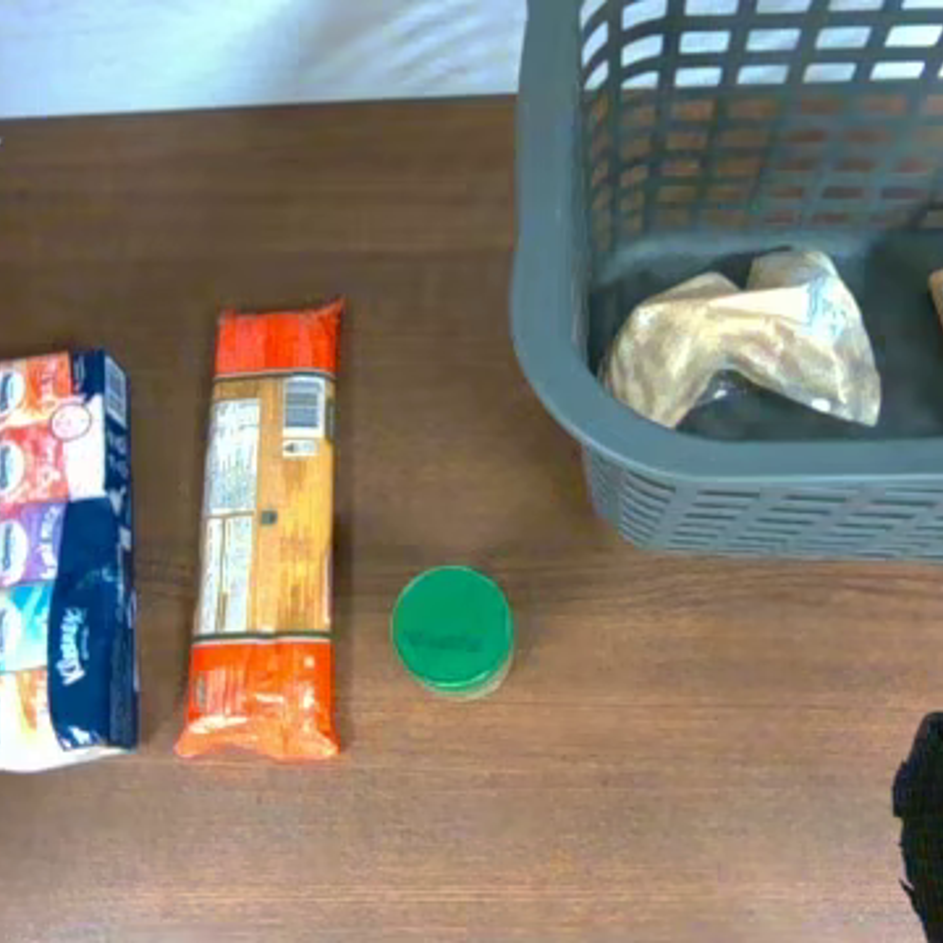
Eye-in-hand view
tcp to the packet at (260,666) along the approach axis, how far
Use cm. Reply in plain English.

Looking down the gripper's axis, the fingertips are behind the packet at (260,666) by 33.8 cm.

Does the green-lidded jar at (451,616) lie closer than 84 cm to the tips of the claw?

Yes.

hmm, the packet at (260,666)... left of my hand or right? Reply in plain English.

Relative to the gripper, the packet at (260,666) is on the left.

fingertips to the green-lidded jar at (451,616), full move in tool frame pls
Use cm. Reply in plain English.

In the end effector's own frame, reaching the green-lidded jar at (451,616) takes a move of 0.9 cm left, 20.0 cm down and 30.9 cm forward.

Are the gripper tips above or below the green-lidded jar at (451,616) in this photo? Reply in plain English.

In the photo, the gripper tips are below the green-lidded jar at (451,616).

